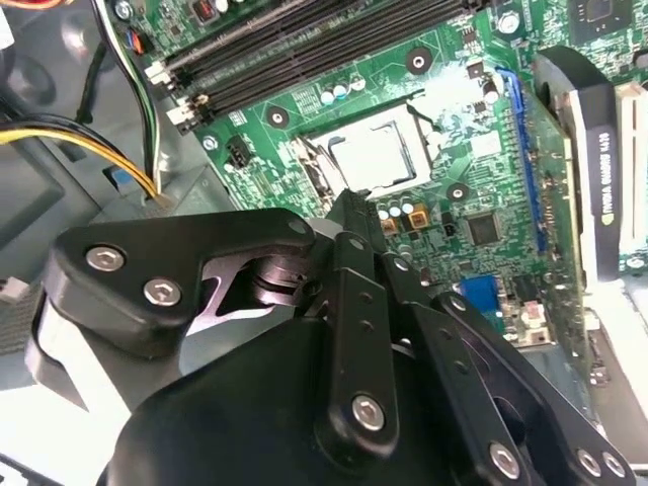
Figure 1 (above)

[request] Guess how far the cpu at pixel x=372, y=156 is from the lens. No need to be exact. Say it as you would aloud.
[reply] twenty-one centimetres
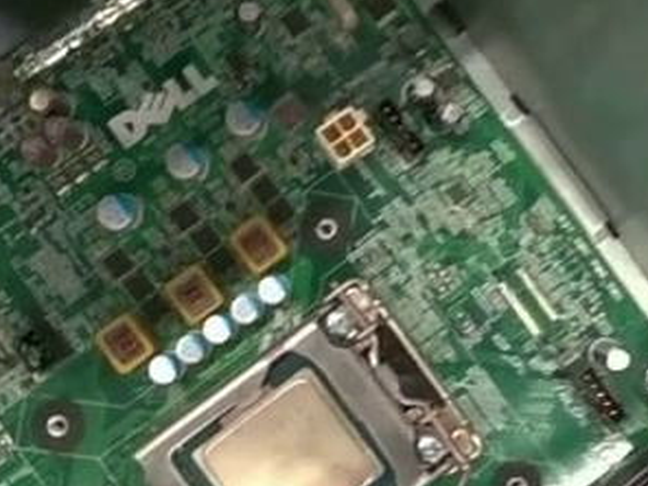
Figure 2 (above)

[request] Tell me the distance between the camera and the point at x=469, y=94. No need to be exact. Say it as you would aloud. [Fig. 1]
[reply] nineteen centimetres
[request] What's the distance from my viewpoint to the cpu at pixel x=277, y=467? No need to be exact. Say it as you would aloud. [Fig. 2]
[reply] twenty centimetres
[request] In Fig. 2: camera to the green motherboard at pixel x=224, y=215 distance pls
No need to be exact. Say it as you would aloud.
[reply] twenty-one centimetres
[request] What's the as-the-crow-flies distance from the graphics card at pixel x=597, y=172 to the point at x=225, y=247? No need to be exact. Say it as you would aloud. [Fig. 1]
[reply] twelve centimetres
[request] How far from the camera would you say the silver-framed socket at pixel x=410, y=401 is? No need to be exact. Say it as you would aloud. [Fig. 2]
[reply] twenty centimetres
